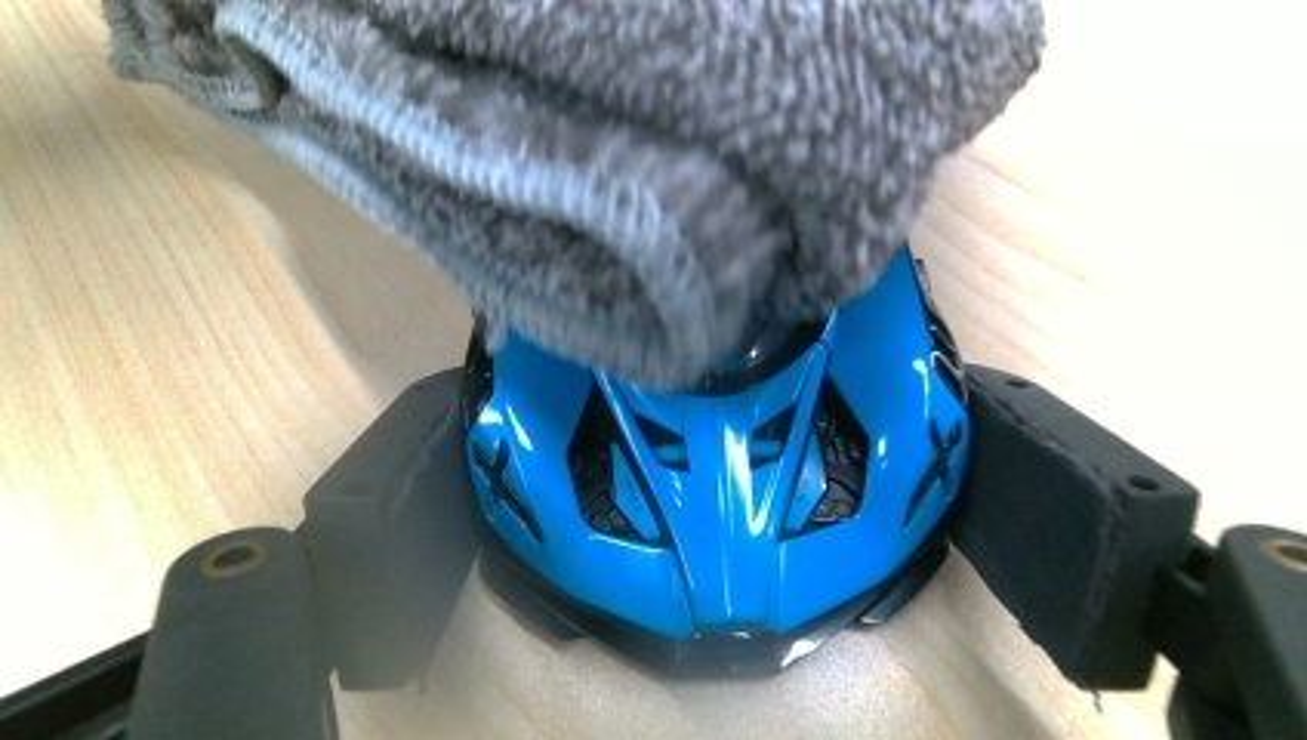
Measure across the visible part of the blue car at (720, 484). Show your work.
Physical size ≈ 5.6 cm
Edge pixels: (488, 534), (970, 431)
Size in the image = √((970 − 488)² + (534 − 431)²) = 493 px
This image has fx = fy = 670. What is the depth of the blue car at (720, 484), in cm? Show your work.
Depth = focal length × physical size ÷ size in the image = 670 × 5.6 ÷ 493 = 7.6 cm
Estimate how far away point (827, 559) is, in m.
0.071
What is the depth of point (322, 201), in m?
0.137
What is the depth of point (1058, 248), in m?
0.129
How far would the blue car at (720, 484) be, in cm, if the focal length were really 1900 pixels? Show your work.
Depth = focal length × physical size ÷ size in the image = 1900 × 5.6 ÷ 493 = 21.6 cm
